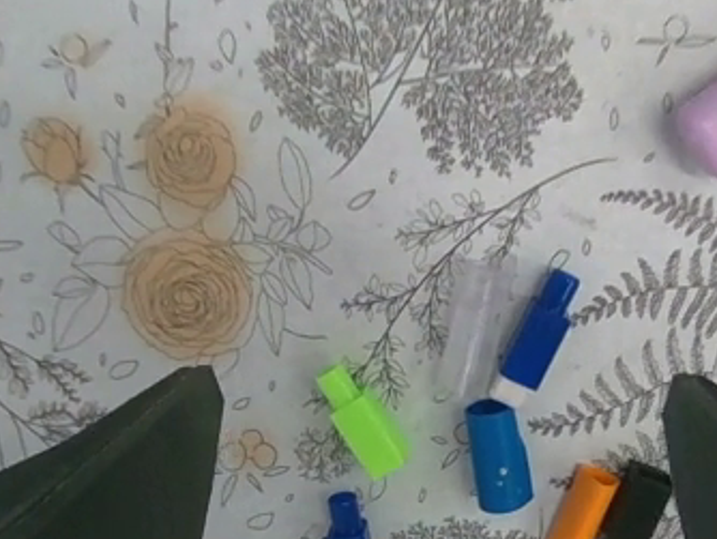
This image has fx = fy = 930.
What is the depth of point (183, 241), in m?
0.270
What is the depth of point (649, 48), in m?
0.257
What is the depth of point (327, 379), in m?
0.267
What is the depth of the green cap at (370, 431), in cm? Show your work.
True size ≈ 3.5 cm
Opposite edges: (328, 368), (395, 468)
Size in pixels = √((395 - 328)² + (468 - 368)²) = 120 px
Depth = focal length · true size / size in pixels = 930 · 3.5 / 120 = 27.1 cm
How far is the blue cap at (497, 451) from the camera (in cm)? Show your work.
True size ≈ 3.2 cm
Opposite edges: (489, 401), (508, 511)
Size in pixels = √((508 - 489)² + (511 - 401)²) = 112 px
Depth = focal length · true size / size in pixels = 930 · 3.2 / 112 = 26.6 cm
